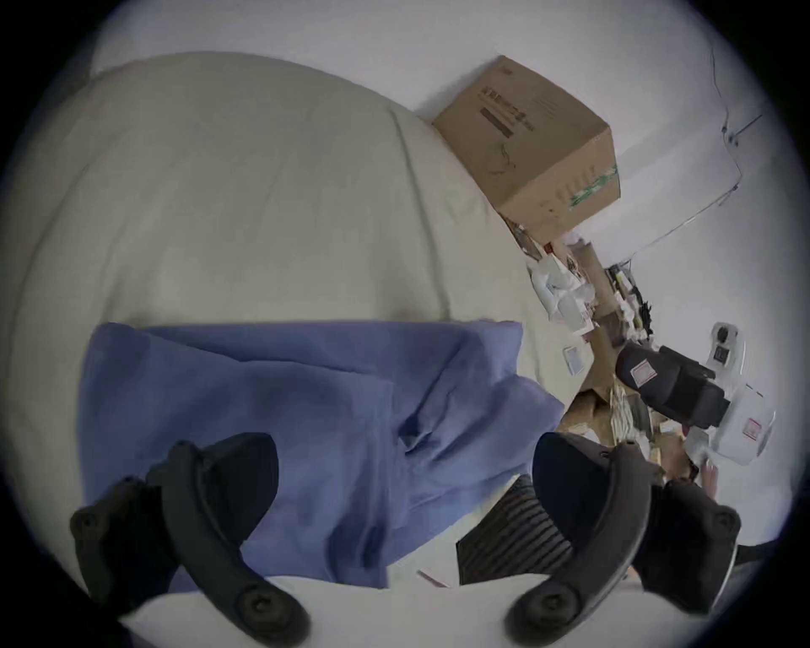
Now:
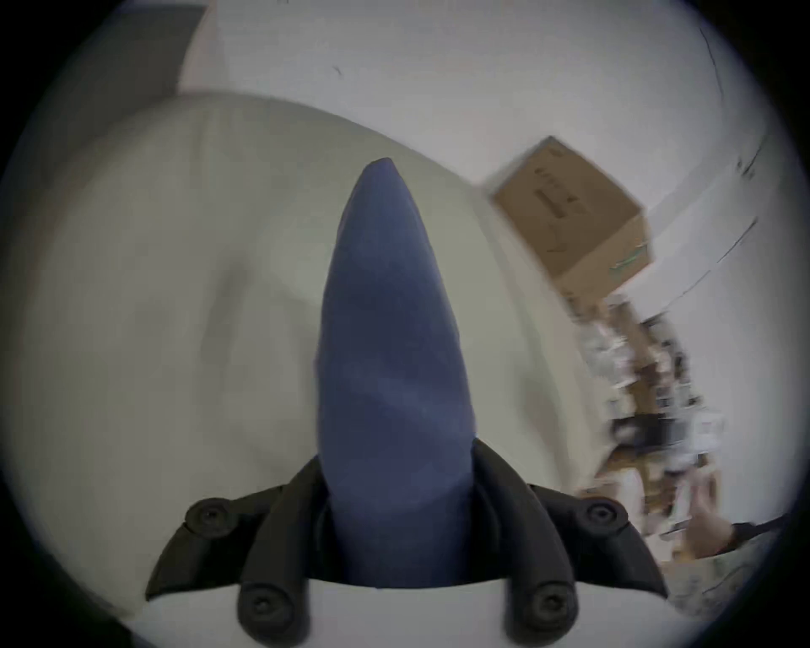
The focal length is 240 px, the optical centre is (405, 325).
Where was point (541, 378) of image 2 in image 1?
[451, 316]
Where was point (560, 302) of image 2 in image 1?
[506, 229]
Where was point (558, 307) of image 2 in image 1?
[501, 233]
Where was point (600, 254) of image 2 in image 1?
[556, 177]
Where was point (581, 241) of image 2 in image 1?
[532, 160]
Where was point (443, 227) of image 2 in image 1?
[320, 128]
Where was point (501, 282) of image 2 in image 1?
[401, 188]
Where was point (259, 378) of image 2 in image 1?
out of view
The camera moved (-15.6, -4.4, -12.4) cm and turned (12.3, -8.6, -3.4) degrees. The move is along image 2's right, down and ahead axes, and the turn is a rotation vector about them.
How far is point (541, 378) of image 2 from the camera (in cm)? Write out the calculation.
Same point in image 1: (451, 316)
Lens distortion: too large to triangulate
Depth: about 38.6 cm
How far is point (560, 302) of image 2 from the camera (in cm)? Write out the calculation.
Same point in image 1: (506, 229)
Lens distortion: too large to triangulate
Depth: about 75.2 cm
